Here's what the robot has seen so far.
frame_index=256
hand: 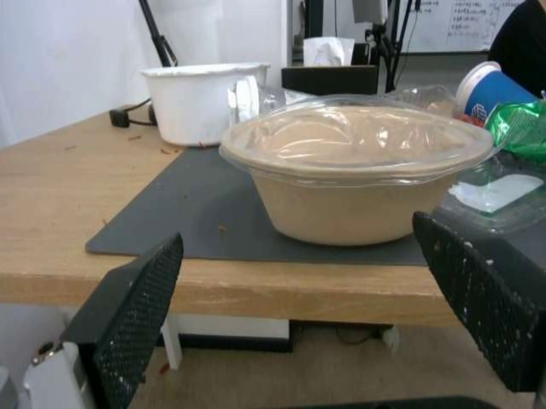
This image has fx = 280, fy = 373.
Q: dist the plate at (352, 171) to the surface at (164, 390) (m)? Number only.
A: 1.095
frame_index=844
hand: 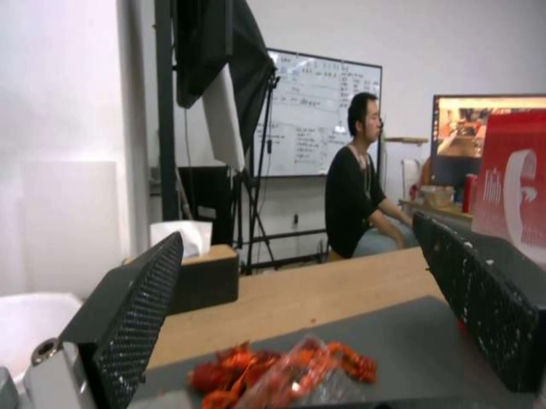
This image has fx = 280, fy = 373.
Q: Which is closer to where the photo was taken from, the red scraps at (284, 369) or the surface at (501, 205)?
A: red scraps at (284, 369)
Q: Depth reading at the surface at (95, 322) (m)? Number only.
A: 0.073
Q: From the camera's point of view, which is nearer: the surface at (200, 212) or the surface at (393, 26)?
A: surface at (200, 212)
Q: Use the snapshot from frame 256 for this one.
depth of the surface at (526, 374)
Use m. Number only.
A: 0.067
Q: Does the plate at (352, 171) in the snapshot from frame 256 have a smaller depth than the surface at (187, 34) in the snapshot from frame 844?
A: yes
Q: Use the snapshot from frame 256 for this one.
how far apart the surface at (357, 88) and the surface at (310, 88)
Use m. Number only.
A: 0.112
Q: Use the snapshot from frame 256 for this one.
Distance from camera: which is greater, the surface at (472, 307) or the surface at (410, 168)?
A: surface at (410, 168)
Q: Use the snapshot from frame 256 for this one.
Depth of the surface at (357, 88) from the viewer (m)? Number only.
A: 0.655
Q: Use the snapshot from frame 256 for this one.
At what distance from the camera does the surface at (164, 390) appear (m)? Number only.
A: 1.014
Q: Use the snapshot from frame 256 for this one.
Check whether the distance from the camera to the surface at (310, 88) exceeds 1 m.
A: no
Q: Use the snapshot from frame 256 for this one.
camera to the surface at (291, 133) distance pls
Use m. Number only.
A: 0.257
